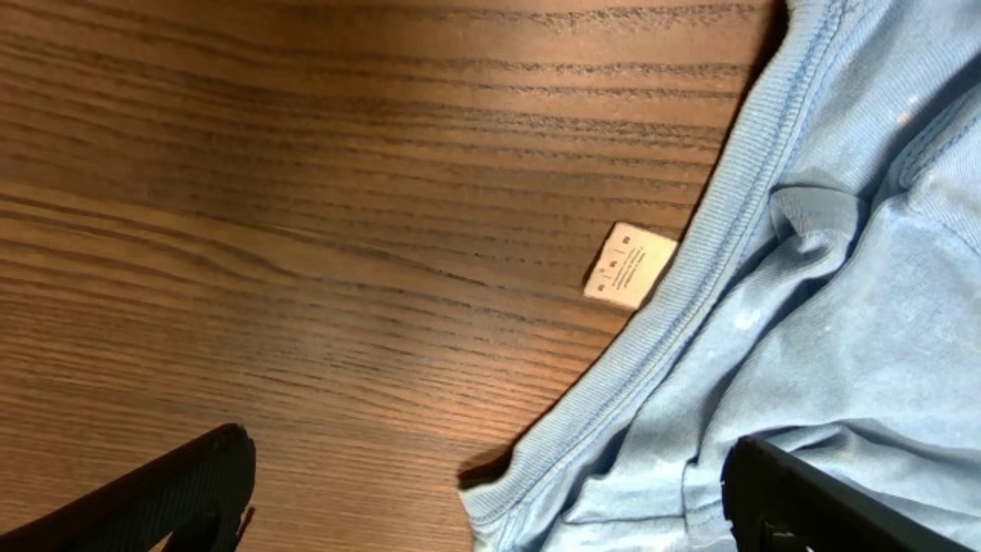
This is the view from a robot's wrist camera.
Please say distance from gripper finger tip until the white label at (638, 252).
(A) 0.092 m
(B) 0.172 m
A
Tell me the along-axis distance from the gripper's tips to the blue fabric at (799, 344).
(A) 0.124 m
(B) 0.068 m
B
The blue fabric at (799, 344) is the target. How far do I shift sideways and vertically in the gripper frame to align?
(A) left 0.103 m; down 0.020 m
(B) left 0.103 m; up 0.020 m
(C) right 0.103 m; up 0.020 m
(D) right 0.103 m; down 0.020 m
D
